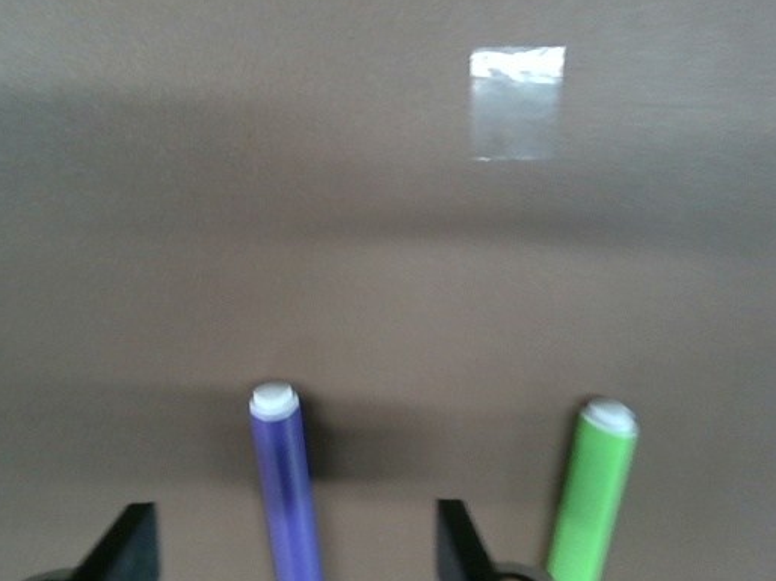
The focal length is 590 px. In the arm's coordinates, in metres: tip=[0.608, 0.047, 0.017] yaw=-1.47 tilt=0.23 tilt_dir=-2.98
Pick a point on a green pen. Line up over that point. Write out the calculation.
Green pen: at (592, 506)
Where the gripper would land: (301, 479)
Offset right in the image ≈ 0.095 m
Offset up in the image ≈ -0.016 m
Image right, in the arm's axes = (cos(yaw), sin(yaw)) = (cos(-1.47), sin(-1.47)) = (0.101, -0.995)
Image up, in the arm's axes = (-sin(yaw), cos(yaw)) = (0.995, 0.101)
Move = offset right · image right + offset up · image up = 0.095 · (0.101, -0.995) + (-0.016) · (0.995, 0.101) = (-0.006, -0.096) m
New position = tip + move = (0.608, 0.047) + (-0.006, -0.096) = (0.602, -0.049) m
Length of the move = √((-0.006)² + (-0.096)²) = 0.096 m
Lined up to begin with (within 0.02 m)? 0.096 ≥ 0.02, so no
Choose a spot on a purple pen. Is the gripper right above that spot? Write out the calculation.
Purple pen: at (292, 512)
Where the gripper would land: (301, 479)
Offset right in the image ≈ -0.003 m
Offset up in the image ≈ -0.013 m
Image right, in the arm's axes = (cos(yaw), sin(yaw)) = (cos(-1.47), sin(-1.47)) = (0.101, -0.995)
Image up, in the arm's axes = (-sin(yaw), cos(yaw)) = (0.995, 0.101)
Move = offset right · image right + offset up · image up = -0.003 · (0.101, -0.995) + (-0.013) · (0.995, 0.101) = (-0.013, 0.002) m
New position = tip + move = (0.608, 0.047) + (-0.013, 0.002) = (0.595, 0.049) m
Length of the move = √((-0.013)² + 0.002²) = 0.013 m
Lined up (within 0.02 m)? 0.013 < 0.02, so yes
